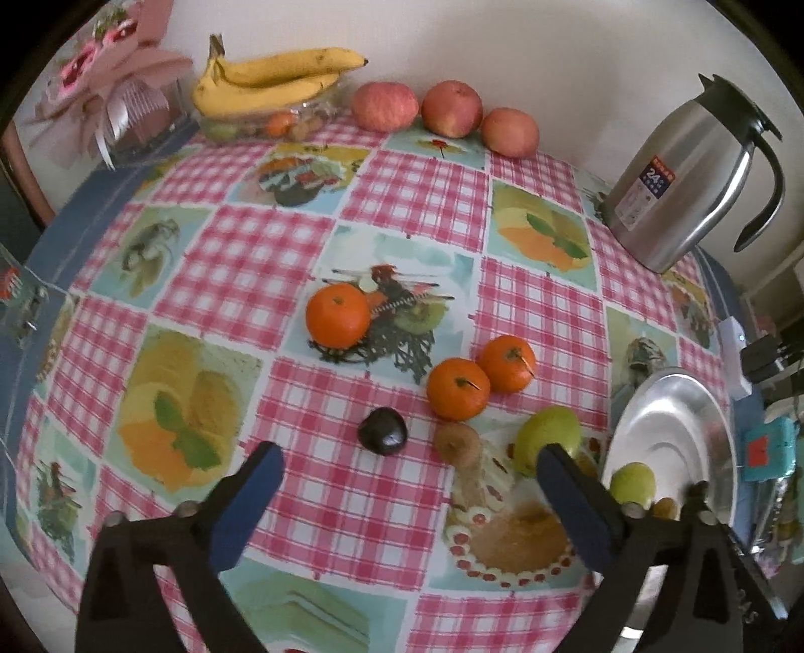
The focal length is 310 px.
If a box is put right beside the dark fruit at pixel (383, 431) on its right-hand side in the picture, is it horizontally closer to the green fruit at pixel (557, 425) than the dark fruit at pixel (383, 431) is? yes
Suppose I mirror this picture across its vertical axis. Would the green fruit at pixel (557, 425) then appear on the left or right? left
